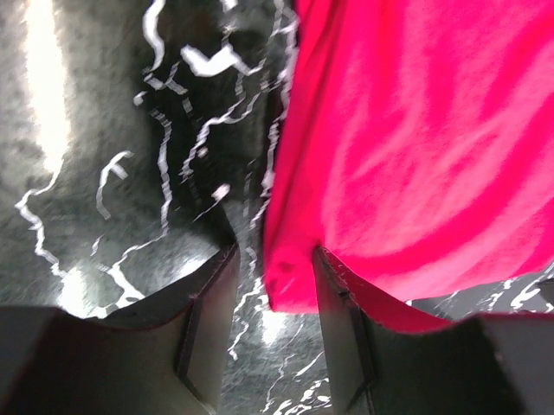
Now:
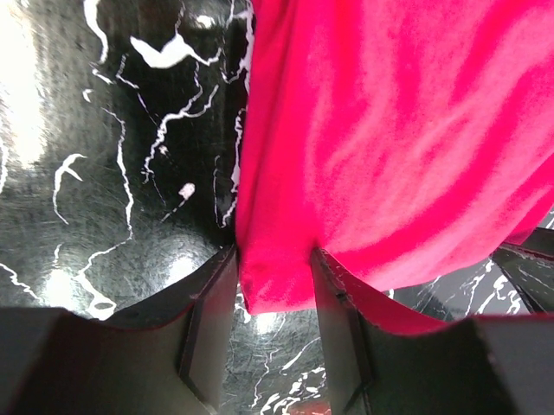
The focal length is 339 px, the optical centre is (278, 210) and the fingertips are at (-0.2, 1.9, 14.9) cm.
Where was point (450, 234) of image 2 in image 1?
[474, 247]
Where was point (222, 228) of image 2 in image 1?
[250, 230]
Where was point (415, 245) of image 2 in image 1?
[438, 256]
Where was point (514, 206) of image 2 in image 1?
[540, 223]
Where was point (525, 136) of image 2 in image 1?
[552, 154]
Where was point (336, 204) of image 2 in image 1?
[364, 211]
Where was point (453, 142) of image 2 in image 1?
[481, 156]
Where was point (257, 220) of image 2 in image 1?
[287, 220]
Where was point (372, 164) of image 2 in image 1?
[401, 174]
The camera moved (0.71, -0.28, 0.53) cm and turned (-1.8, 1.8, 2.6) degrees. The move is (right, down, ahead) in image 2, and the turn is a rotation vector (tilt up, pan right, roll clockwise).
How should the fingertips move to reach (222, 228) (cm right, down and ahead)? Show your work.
Match in image 1: (250, 230)
Lens distortion: small
Without the rotation = (250, 230) rotated by (1.8, -1.8, -2.6) degrees = (240, 221)
Shift in x = 240 − 222 = 18 px
Pixels from centre = 240 − 278 = -38 px
Depth = (focal length × move right − pixels from centre × move ahead) / shift = (339 × 0.71 − (-38) × 0.53) / 18 = (240.69 − (-20.14)) / 18 = 260.83 / 18 = 14.5 cm
Right of the camera = (x − centre x) × depth / focal length = (222 − 278) × 14.5 / 339 = -2.4 cm
Down from the camera = (y − centre y) × depth / focal length = (228 − 210) × 14.5 / 339 = 0.8 cm
Offset = (right, down, depth) − fingertips = (-2.4, 0.8, 14.5) − (-0.2, 1.9, 14.9) = (-2.2, -1.1, -0.4) cm
Between the fingers? maybe
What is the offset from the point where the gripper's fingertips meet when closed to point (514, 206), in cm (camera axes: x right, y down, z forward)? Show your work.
Match in image 1: (540, 223)
Lens distortion: small
Without the rotation = (540, 223) rotated by (1.8, -1.8, -2.6) degrees = (523, 201)
Shift in x = 523 − 514 = 9 px, too small to triangulate
Depth by eye ≈ 17.2 cm
Right of the camera ≈ 12.2 cm
Down from the camera ≈ -0.2 cm
Offset = (right, down, depth) − fingertips = (12.2, -0.2, 17.2) − (-0.2, 1.9, 14.9) = (12.4, -2.1, 2.3) cm
Between the fingers? no
